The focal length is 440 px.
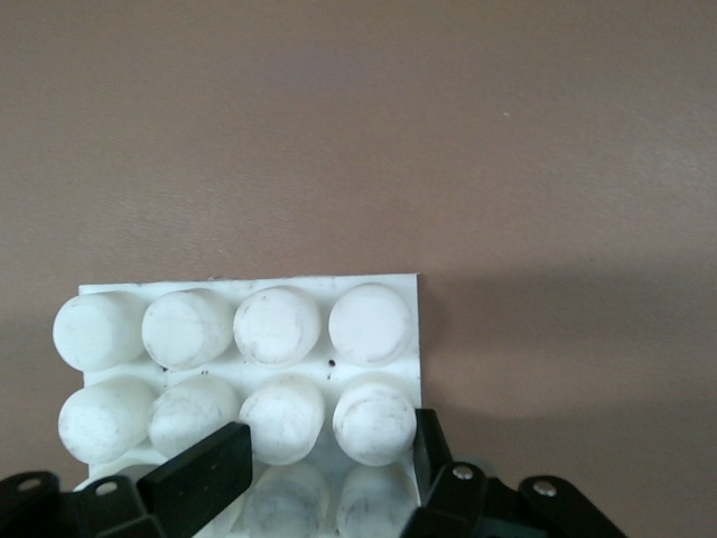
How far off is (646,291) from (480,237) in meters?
0.06

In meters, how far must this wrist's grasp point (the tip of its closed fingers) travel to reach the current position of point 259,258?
0.07

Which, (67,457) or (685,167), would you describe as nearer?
(685,167)

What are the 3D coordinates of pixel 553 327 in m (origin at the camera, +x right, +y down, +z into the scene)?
(0.069, 0.021, 0.156)

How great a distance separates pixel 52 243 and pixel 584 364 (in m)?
0.21

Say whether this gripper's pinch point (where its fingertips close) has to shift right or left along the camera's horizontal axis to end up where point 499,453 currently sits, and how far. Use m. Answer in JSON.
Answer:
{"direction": "right", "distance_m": 0.061}

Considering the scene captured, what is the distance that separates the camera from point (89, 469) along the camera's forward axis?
6.77 inches

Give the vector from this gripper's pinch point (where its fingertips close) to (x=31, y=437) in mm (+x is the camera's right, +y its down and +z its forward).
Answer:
(-122, 8, 10)

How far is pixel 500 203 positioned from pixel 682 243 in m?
0.07

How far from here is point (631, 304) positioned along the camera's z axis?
153 millimetres

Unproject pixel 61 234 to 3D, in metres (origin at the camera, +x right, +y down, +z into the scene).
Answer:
(-0.119, -0.014, 0.170)

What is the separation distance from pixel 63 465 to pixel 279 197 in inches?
5.46

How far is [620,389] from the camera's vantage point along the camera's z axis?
15.4cm

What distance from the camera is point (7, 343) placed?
0.569 feet

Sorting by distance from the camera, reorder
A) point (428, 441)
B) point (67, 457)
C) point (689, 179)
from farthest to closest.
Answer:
point (67, 457) > point (689, 179) > point (428, 441)

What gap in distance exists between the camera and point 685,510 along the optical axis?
0.15m

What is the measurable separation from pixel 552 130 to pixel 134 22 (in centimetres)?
16.3

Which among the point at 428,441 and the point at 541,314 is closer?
the point at 428,441

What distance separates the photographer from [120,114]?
16.7 centimetres

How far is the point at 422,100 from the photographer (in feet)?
0.52

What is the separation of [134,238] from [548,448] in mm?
175

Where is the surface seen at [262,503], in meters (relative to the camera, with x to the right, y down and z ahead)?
(-0.032, 0.076, 0.140)

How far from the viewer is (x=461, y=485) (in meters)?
0.11

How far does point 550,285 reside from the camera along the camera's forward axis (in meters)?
0.16

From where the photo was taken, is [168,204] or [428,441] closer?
[428,441]

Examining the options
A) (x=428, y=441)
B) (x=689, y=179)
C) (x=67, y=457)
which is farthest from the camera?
(x=67, y=457)
